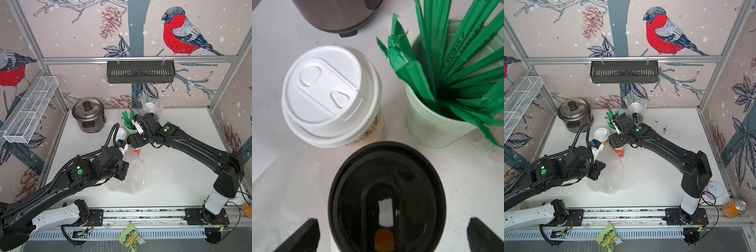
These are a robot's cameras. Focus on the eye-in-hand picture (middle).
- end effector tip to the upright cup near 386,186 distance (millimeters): 26
